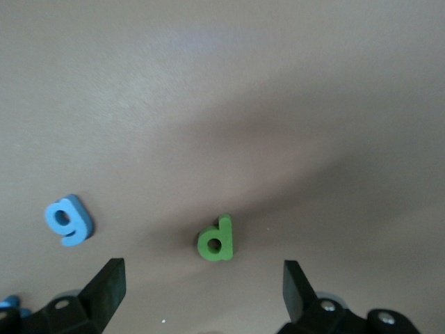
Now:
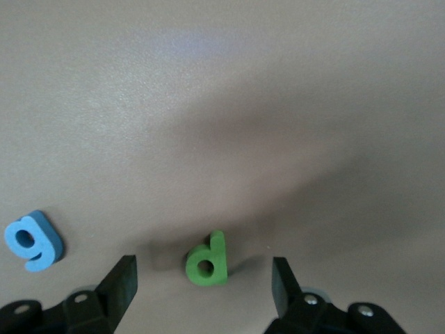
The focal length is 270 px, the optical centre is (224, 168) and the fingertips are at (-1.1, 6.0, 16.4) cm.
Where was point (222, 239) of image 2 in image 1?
[229, 221]
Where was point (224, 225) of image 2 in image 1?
[231, 209]
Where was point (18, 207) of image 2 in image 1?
[56, 190]
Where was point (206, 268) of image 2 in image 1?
[214, 245]
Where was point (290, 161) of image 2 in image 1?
[289, 156]
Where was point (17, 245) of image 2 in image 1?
[55, 223]
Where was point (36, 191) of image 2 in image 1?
[72, 178]
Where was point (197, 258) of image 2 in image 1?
[208, 237]
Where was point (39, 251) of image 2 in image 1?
[74, 229]
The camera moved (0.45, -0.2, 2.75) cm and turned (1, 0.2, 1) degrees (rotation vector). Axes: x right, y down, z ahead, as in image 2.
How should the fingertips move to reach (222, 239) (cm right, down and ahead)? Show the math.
In image 1: (229, 221)
Lens distortion: small, but the parallax is too slight for a reliable depth
Estimated depth ≈ 15.2 cm
Right of the camera = (x - centre x) · depth / focal length = (222 - 224) · 15.2 / 270 = -0.1 cm
Down from the camera = (y - centre y) · depth / focal length = (239 - 168) · 15.2 / 270 = 4.0 cm
Offset = (right, down, depth) - fingertips = (-0.1, 4.0, 15.2) - (-1.1, 6.0, 16.4) = (1.0, -2.0, -1.2) cm
Between the fingers? no
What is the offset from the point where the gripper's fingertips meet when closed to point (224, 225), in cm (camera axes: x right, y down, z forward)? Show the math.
In image 1: (231, 209)
Lens distortion: small
Corrected for the turn = (231, 209) rotated by (-1, -0.2, -1) degrees = (231, 214)
Shift in y = 214 - 225 = -11 px
Pixels from centre = 214 - 168 = 46 px
Depth = (focal length · move down - pixels from centre · move ahead) / shift = (270 · (-0.2) - 46 · 2.75) / (-11) = (-54 - 126.5) / (-11) = -180.5 / (-11) = 16.4 cm
Right of the camera = (x - centre x) · depth / focal length = (224 - 224) · 16.4 / 270 = 0.0 cm
Down from the camera = (y - centre y) · depth / focal length = (225 - 168) · 16.4 / 270 = 3.5 cm
Offset = (right, down, depth) - fingertips = (0.0, 3.5, 16.4) - (-1.1, 6.0, 16.4) = (1.1, -2.5, 0.0) cm
Between the fingers? no
